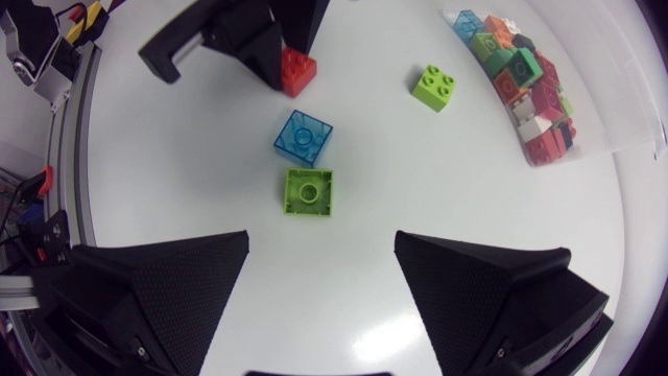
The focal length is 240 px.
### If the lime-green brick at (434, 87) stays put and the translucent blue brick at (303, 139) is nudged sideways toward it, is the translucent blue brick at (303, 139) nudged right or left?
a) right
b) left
a)

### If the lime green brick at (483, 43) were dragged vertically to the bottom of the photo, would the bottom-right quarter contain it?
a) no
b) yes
b)

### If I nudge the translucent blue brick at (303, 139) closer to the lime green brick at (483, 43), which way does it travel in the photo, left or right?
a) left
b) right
b)

